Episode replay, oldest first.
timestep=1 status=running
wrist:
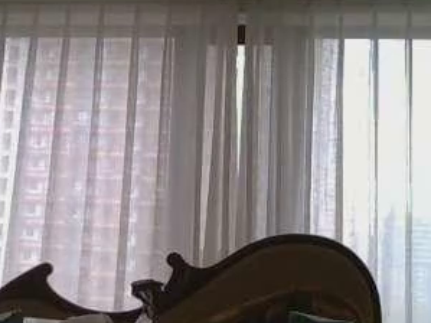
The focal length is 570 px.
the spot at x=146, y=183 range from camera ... 2.93 meters
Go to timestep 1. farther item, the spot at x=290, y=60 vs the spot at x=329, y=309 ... the spot at x=290, y=60
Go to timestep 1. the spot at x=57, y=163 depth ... 2.94 meters
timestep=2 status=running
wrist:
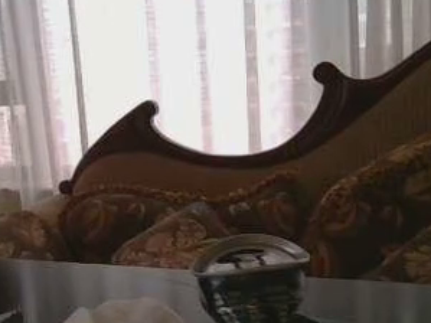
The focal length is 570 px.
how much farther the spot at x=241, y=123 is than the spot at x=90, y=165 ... 0.47 meters
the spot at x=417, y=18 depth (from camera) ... 2.12 meters
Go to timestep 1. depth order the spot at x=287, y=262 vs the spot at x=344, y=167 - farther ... the spot at x=344, y=167
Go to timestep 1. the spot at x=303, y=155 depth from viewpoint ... 2.98 meters
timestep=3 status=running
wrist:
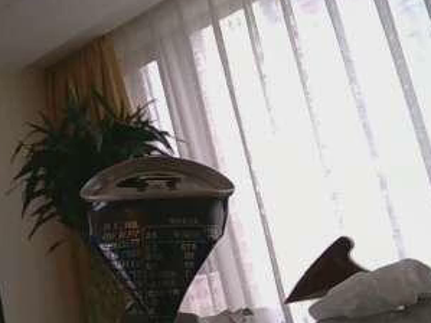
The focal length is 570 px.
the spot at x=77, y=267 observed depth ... 3.15 meters
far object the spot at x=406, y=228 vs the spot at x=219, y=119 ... the spot at x=219, y=119
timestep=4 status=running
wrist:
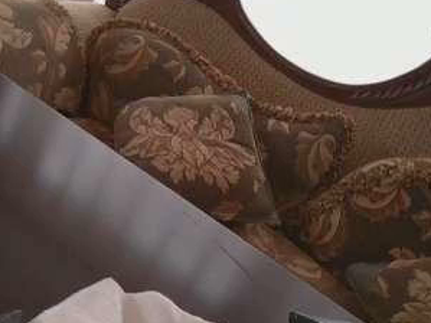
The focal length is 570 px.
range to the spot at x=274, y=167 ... 1.36 meters
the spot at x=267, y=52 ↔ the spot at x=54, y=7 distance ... 0.57 meters
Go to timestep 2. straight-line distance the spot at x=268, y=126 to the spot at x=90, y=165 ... 0.78 meters
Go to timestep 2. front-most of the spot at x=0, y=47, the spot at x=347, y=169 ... the spot at x=347, y=169
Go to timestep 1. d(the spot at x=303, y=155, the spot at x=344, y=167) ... 0.21 meters
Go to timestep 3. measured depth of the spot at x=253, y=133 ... 2.80 meters
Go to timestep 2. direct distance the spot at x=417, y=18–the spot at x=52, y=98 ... 1.50 meters
